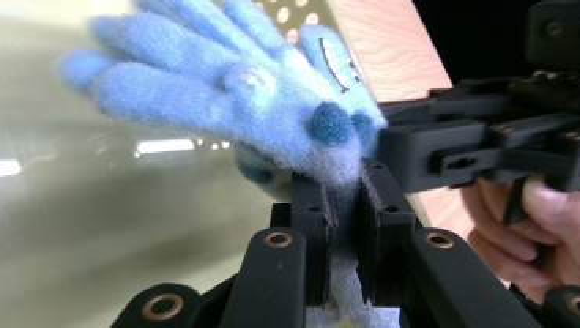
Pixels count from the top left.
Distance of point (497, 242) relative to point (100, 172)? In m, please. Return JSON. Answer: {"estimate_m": 0.206}
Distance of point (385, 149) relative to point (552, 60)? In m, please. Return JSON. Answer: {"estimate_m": 0.117}
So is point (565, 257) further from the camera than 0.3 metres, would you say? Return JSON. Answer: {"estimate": false}
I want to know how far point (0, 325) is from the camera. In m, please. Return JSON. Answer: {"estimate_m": 0.123}
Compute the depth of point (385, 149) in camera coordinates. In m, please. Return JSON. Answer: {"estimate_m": 0.122}
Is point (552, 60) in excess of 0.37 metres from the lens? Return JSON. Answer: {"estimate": false}
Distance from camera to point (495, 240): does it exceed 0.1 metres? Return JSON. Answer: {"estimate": true}
